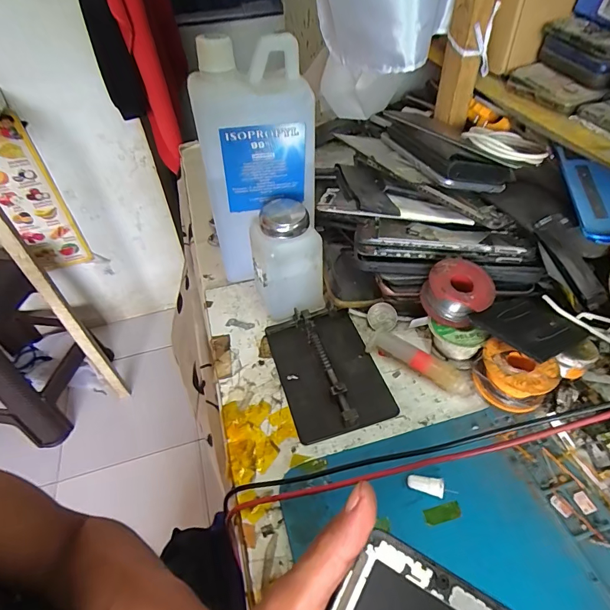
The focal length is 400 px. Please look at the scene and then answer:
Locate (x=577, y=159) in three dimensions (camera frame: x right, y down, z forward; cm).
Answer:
(23.7, -12.6, 34.7)

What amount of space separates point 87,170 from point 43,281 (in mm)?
462

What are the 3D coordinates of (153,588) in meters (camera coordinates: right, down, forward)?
(-0.096, 0.179, 0.252)

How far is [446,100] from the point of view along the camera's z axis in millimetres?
416

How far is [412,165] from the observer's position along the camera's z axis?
0.38 meters

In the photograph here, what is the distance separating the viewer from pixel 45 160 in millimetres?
1236

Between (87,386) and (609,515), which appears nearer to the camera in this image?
(609,515)

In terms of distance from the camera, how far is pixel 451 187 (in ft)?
1.14

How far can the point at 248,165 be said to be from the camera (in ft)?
1.07

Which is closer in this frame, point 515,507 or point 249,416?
point 515,507

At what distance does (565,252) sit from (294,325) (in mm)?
237

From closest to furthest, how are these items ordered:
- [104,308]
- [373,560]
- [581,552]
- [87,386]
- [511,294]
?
[373,560] → [581,552] → [511,294] → [87,386] → [104,308]

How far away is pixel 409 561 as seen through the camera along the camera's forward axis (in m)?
0.17

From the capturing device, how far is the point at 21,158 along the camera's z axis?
120.7 cm

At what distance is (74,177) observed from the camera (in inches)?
51.22

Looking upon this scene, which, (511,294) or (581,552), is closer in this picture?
(581,552)

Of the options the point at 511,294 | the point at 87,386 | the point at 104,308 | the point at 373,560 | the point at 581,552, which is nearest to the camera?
the point at 373,560

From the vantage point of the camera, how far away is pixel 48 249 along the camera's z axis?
4.570 feet

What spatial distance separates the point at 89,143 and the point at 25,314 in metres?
0.70

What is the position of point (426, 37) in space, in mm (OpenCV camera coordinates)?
(106, -233, 348)

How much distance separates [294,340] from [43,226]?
134.1 cm

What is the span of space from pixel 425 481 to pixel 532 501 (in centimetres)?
7.1

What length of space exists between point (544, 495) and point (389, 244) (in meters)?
0.22
